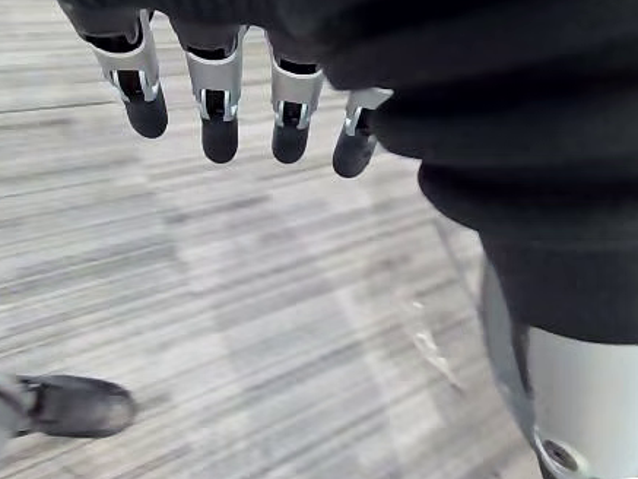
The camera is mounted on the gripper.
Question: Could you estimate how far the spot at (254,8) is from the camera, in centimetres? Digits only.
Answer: 7.4

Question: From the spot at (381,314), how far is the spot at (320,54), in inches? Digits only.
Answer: 28.5

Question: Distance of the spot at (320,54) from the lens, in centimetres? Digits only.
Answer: 6.8

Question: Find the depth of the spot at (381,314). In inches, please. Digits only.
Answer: 30.2

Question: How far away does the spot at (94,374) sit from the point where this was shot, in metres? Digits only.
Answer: 0.588

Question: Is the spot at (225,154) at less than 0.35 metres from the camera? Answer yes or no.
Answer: Yes.

